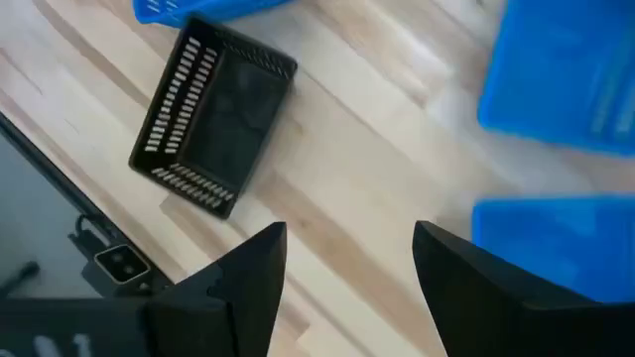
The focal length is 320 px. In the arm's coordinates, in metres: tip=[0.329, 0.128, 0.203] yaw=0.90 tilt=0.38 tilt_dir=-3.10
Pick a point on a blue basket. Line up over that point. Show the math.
Blue basket: pixel (559, 98)
Spot straight below the gripper: (387, 183)
Offset right in the picture ≈ 0.146 m
Offset up in the picture ≈ 0.079 m
Picture right, in the arm's axes = (cos(yaw), sin(yaw)) = (cos(0.90), sin(0.90)) = (0.622, 0.783)
Picture up, in the arm's axes = (-sin(yaw), cos(yaw)) = (-0.783, 0.622)
Move = offset right × picture right + offset up × picture up = 0.146 × (0.622, 0.783) + 0.079 × (-0.783, 0.622) = (0.029, 0.163) m
Goal = tip + move = (0.329, 0.128) + (0.029, 0.163) = (0.358, 0.291) m
Distance to move = √(0.029² + 0.163²) = 0.166 m
Lined up to begin with (within 0.02 m)? 0.166 ≥ 0.02, so no
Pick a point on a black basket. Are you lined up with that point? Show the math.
Black basket: pixel (228, 74)
Spot straight below the gripper: (387, 183)
Offset right in the picture ≈ -0.165 m
Offset up in the picture ≈ 0.112 m
Picture right, in the arm's axes = (cos(yaw), sin(yaw)) = (cos(0.90), sin(0.90)) = (0.622, 0.783)
Picture up, in the arm's axes = (-sin(yaw), cos(yaw)) = (-0.783, 0.622)
Move = offset right × picture right + offset up × picture up = -0.165 × (0.622, 0.783) + 0.112 × (-0.783, 0.622) = (-0.190, -0.060) m
Goal = tip + move = (0.329, 0.128) + (-0.190, -0.060) = (0.139, 0.068) m
Distance to move = √((-0.190)² + (-0.060)²) = 0.199 m
Lined up (within 0.02 m)? 0.199 ≥ 0.02, so no
